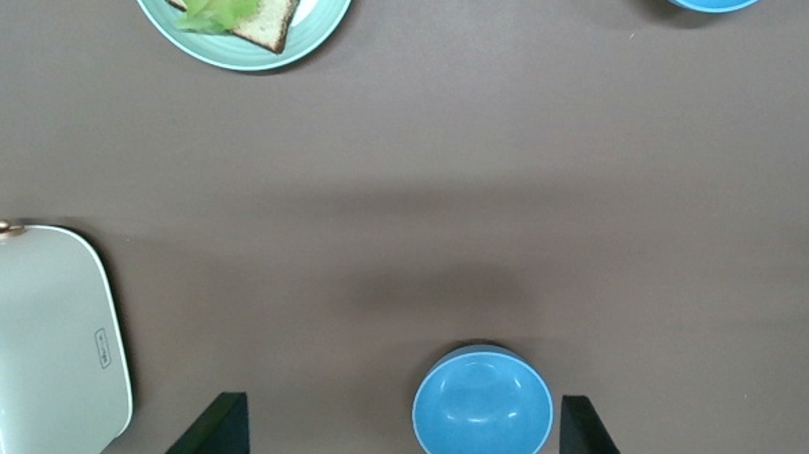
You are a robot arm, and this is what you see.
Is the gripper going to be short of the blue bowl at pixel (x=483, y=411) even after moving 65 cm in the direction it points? No
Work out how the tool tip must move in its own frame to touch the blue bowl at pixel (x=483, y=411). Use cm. 5.4 cm right; 18.4 cm down; 37.0 cm forward
